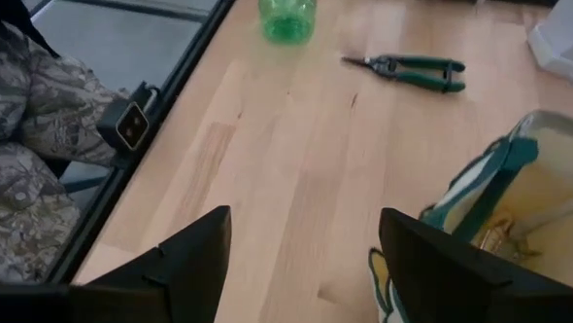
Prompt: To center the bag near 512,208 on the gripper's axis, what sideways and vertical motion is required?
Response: 20.9 centimetres right / 8.4 centimetres down

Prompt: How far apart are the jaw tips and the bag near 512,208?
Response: 28.0 centimetres

